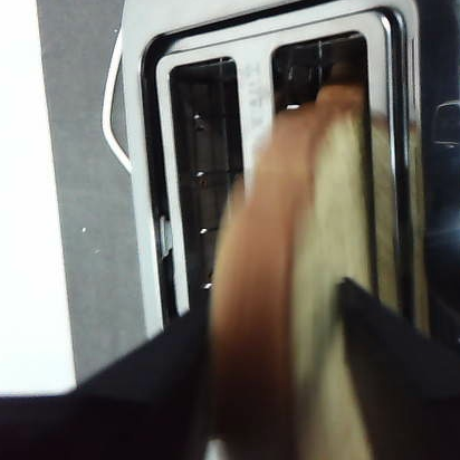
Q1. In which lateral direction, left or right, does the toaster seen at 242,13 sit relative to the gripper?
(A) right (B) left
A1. (B) left

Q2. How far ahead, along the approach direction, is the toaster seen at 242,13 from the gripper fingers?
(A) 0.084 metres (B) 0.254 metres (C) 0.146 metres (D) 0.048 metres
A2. (A) 0.084 metres

